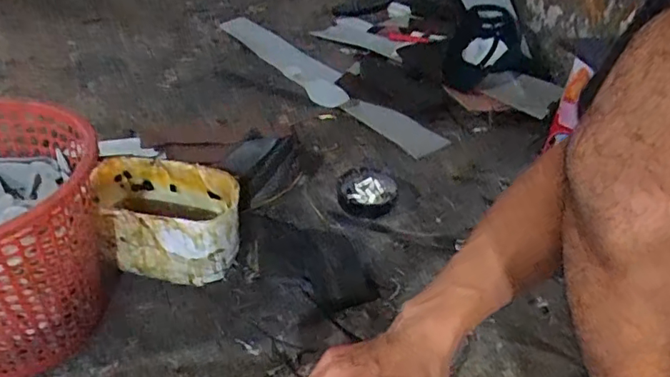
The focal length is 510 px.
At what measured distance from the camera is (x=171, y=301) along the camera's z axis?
666 mm

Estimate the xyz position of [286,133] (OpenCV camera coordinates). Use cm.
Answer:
(-9.1, -10.4, 96.2)

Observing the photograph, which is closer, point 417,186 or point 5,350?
point 5,350

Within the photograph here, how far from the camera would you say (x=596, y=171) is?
0.699 ft

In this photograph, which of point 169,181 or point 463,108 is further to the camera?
point 463,108

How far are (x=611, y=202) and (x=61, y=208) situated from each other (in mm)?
455

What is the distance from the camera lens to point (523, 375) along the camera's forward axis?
609 mm

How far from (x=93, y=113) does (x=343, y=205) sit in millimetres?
578

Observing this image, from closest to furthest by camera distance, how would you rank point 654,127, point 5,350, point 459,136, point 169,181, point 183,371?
point 654,127 → point 5,350 → point 183,371 → point 169,181 → point 459,136

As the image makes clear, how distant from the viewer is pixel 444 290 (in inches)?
16.03

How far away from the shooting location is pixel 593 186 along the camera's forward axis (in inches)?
8.44

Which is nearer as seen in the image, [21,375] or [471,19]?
[21,375]

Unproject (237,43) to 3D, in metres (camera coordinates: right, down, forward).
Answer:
(-0.253, -0.378, 1.328)

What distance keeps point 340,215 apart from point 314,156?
0.525 feet

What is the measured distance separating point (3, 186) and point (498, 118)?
2.793 ft

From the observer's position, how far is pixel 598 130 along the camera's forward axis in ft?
0.70

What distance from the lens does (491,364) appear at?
623 millimetres

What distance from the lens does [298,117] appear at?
102.5 cm

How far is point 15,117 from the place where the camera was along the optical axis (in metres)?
0.58

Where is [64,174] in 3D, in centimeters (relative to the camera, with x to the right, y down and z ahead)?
(-31.3, -1.6, 59.1)

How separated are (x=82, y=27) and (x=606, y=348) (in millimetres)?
1474

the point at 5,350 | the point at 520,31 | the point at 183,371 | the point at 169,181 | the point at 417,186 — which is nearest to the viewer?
the point at 5,350

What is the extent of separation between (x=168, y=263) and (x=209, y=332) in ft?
0.34
